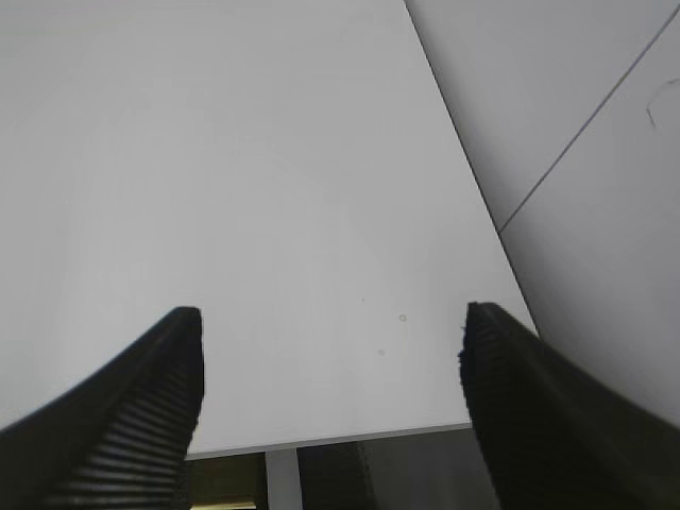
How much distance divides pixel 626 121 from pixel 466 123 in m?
0.235

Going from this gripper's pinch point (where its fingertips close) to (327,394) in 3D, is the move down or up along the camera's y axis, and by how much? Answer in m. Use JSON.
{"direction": "down", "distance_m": 0.087}

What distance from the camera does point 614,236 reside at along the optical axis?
0.385m

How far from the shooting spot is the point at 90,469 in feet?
0.223

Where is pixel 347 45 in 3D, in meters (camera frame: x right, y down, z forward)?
(0.006, -0.225, 0.620)

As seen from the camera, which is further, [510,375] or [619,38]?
[619,38]

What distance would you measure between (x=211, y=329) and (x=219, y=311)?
0.59 inches

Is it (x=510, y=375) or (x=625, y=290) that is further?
(x=625, y=290)

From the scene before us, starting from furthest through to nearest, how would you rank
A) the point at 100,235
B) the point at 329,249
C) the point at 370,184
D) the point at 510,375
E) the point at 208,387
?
the point at 370,184, the point at 329,249, the point at 100,235, the point at 208,387, the point at 510,375

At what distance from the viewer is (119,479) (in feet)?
0.253

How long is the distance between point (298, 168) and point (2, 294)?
251 millimetres

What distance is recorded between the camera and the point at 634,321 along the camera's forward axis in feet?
1.227

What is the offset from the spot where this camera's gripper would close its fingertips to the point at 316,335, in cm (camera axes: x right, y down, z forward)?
(-1.9, 5.0, 27.2)

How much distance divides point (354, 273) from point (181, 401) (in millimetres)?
333

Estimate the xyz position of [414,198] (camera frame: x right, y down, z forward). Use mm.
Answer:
(69, -36, 501)

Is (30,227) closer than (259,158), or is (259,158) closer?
(30,227)

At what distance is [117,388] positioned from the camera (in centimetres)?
8.4

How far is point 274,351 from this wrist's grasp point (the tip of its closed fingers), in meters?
0.268

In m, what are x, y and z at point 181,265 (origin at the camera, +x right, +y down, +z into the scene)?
(-0.123, 0.023, 0.399)

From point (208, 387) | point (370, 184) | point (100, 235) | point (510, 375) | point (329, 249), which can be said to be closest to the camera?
point (510, 375)

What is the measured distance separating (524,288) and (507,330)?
1.400 feet

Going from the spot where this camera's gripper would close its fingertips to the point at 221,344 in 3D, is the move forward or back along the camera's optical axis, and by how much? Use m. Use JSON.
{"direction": "forward", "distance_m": 0.249}

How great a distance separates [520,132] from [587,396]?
446mm

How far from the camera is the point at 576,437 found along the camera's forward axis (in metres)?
0.071

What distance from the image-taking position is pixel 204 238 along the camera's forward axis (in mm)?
417

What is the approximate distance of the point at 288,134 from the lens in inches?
20.05

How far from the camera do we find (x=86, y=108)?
0.465 metres
